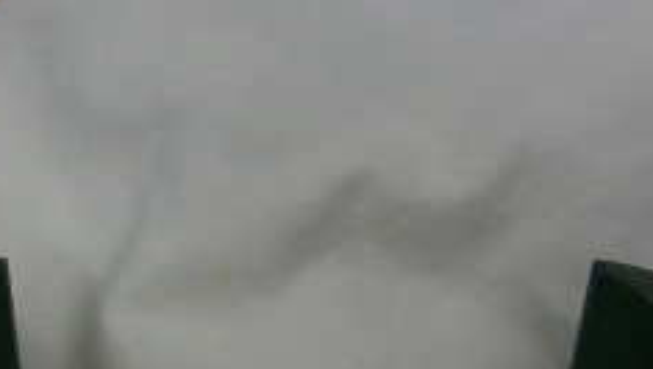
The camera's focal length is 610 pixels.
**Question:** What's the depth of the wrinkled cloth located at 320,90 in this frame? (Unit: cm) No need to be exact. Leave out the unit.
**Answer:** 11

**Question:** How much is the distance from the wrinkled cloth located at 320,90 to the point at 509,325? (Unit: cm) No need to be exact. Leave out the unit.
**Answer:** 5

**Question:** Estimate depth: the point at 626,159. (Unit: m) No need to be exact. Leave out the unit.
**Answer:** 0.11

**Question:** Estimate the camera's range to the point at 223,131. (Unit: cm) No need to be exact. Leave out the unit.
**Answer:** 11

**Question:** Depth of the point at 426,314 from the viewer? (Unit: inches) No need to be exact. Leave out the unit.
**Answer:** 4

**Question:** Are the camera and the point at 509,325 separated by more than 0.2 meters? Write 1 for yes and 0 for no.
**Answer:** 0

